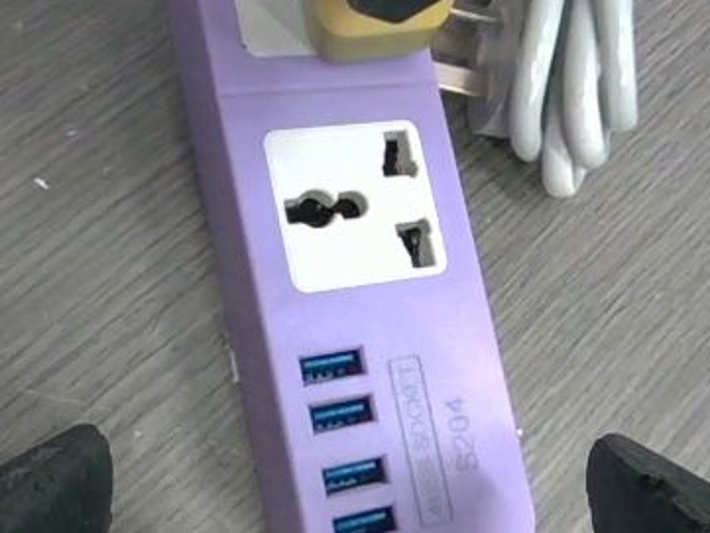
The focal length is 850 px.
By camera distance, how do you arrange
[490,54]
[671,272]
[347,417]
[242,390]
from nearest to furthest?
[347,417] → [242,390] → [490,54] → [671,272]

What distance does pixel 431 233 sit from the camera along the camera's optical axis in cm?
17.8

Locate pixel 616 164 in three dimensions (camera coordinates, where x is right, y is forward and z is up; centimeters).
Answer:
(7.2, 23.5, 2.7)

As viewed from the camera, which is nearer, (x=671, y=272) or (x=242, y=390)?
(x=242, y=390)

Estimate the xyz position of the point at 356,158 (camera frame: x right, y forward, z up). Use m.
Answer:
(0.001, 0.177, 0.022)

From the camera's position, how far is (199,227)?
19.5 cm

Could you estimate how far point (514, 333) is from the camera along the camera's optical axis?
212mm

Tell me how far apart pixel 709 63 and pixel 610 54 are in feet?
0.271

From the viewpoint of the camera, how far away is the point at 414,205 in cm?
17.8

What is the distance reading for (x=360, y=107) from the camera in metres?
0.181

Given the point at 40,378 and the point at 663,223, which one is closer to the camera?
the point at 40,378

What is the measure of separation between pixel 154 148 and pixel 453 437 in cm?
9.4

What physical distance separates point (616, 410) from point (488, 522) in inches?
2.61

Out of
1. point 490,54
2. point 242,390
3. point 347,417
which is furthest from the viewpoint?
point 490,54

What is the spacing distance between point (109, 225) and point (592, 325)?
12.2cm

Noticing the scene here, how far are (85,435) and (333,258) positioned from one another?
0.058m

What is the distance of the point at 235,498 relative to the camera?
7.14 inches

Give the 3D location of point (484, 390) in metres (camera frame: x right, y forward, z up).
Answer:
(0.027, 0.172, -0.025)

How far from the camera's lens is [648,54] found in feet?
0.812

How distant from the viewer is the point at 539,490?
203 mm

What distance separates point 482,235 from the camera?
0.216m

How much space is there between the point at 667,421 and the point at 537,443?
39mm

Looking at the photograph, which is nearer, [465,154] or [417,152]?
[417,152]
